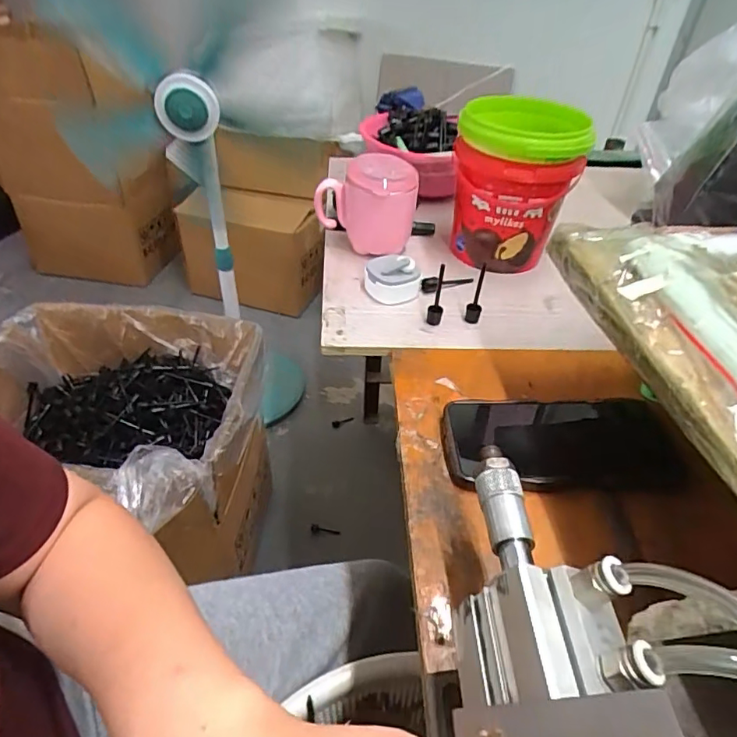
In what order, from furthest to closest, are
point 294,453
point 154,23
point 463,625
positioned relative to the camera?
point 294,453
point 154,23
point 463,625

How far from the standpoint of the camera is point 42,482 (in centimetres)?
26.8

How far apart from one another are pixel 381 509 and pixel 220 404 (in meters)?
0.449

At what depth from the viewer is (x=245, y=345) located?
0.915m

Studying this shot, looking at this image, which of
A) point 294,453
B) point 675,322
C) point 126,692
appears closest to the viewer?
point 126,692

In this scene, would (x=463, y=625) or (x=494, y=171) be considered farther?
(x=494, y=171)

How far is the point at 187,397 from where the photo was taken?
0.915 meters

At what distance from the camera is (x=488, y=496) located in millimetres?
271

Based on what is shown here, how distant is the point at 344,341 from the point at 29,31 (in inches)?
63.64

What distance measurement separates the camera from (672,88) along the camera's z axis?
25.56 inches

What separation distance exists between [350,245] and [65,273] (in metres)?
1.607

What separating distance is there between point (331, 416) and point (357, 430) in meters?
0.098

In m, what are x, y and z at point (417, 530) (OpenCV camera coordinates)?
(0.032, 0.105, 0.332)

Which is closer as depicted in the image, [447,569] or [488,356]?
[447,569]

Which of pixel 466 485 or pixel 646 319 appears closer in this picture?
pixel 646 319

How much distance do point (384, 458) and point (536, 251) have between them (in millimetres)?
793

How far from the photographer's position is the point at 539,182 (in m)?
0.500

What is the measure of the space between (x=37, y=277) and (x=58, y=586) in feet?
6.373

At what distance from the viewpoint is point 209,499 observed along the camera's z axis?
2.439 ft

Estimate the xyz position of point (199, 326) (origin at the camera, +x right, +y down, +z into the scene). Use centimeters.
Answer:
(-30.7, -7.5, 93.2)

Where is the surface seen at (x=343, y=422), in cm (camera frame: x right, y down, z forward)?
(-6.4, 14.2, 134.8)

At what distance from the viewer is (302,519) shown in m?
1.144

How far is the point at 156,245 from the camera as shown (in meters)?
1.811
